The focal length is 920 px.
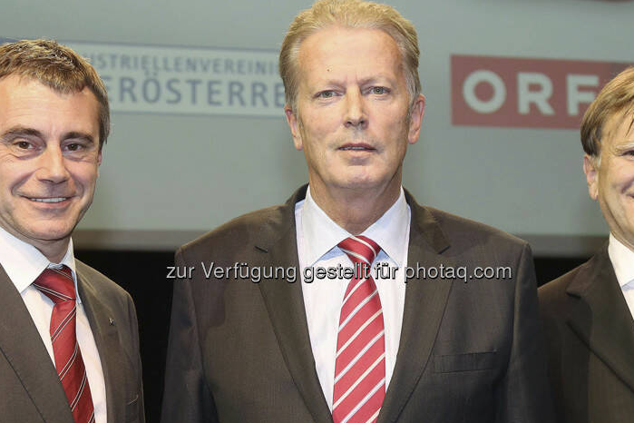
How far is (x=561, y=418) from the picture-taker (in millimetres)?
2551

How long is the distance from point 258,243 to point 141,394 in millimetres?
535

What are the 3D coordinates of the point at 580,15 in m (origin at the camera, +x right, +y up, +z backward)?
(1.15, 0.85, -3.95)

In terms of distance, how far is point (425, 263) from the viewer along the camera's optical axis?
2326 millimetres

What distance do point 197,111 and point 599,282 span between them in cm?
179

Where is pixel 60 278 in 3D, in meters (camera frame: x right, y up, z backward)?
(-0.63, -0.16, -2.29)

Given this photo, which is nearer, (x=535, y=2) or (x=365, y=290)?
(x=365, y=290)

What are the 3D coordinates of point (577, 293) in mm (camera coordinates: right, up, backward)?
(750, -237, -2626)

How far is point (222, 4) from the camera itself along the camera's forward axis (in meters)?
3.73

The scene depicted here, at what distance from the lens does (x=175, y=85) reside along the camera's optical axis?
368 cm

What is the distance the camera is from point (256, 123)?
12.3ft

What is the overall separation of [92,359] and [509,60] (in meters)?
2.35

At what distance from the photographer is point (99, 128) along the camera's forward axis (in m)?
2.37

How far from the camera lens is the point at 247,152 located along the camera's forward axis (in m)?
3.74

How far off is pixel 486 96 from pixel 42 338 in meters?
2.35

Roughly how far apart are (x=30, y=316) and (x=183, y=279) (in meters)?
0.40

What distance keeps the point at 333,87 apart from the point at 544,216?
188 cm

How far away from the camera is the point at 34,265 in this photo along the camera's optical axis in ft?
7.33

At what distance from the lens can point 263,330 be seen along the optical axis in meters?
2.27

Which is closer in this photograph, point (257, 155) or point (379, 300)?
point (379, 300)

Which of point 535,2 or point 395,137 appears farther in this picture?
point 535,2
